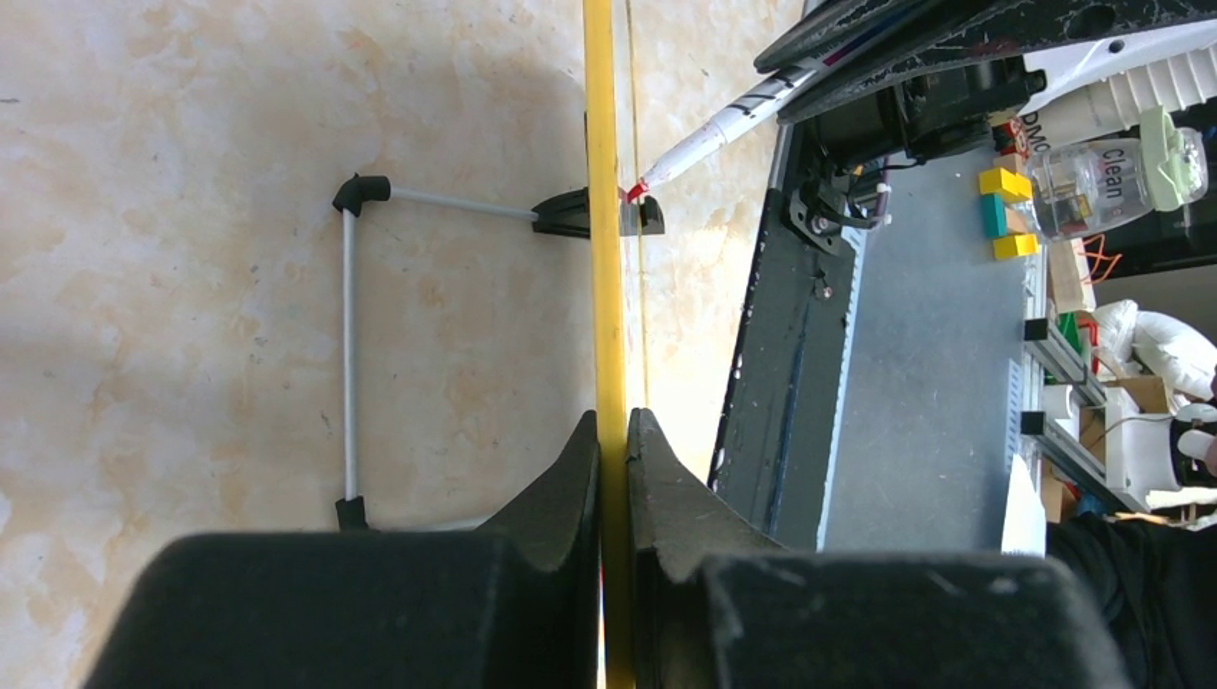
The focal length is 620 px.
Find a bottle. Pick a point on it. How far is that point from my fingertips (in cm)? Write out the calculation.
Where the fingertips would meet: pixel (618, 425), depth ≈ 14.9 cm
Bottle: pixel (1104, 180), depth ≈ 75.3 cm
Ahead = object depth − fingertip depth = 75.3 − 14.9 = 60.4 cm
Right of the fingertips ≈ 59.7 cm
Down from the fingertips ≈ -22.1 cm
Straight-line distance = √(ahead² + right² + down²) = √(60.4² + 59.7² + (-22.1)²) = 87.8 cm
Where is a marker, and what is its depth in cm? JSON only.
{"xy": [775, 92], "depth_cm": 18.6}
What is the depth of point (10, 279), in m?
0.20
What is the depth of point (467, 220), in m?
0.30
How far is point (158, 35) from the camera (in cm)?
22.6
